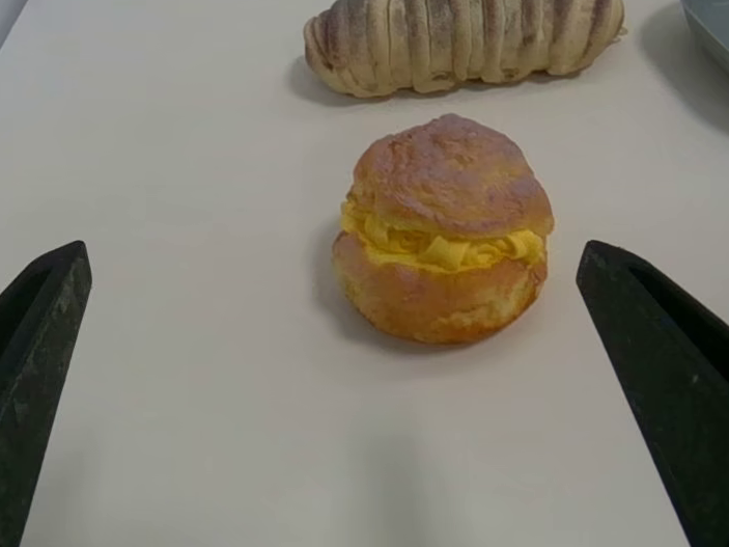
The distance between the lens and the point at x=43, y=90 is 42.5 cm.
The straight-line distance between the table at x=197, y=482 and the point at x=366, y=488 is 5.6 cm.
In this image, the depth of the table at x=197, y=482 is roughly 21.4 cm.
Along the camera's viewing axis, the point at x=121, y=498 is 21.3 cm out.
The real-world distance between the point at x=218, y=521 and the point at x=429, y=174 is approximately 12.7 cm.
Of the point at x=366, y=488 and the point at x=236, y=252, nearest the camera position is the point at x=366, y=488.
